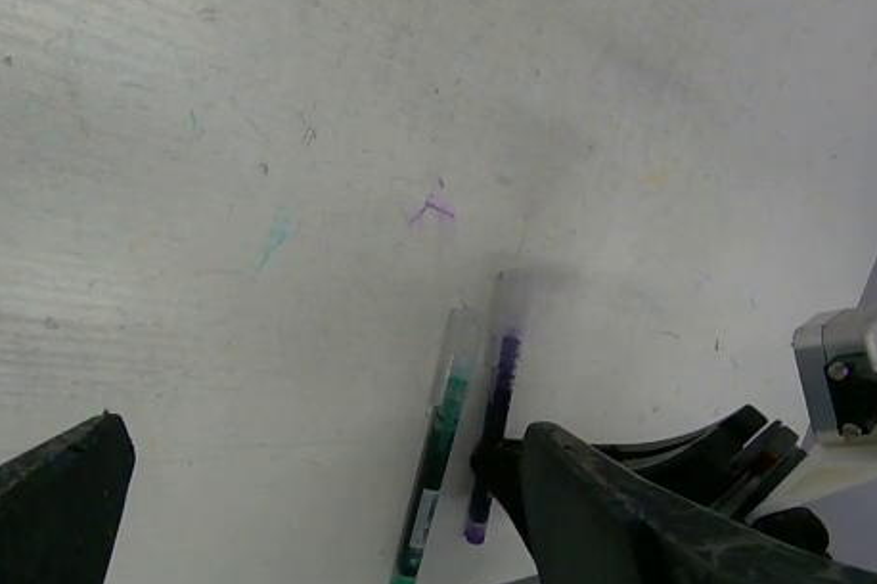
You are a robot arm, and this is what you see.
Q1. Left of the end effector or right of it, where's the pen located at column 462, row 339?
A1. Easy: right.

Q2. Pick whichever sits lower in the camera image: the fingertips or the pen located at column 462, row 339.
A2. In the camera image, the fingertips appear lower than the pen located at column 462, row 339.

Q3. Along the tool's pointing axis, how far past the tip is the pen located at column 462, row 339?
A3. About 13.0 cm along the axis.

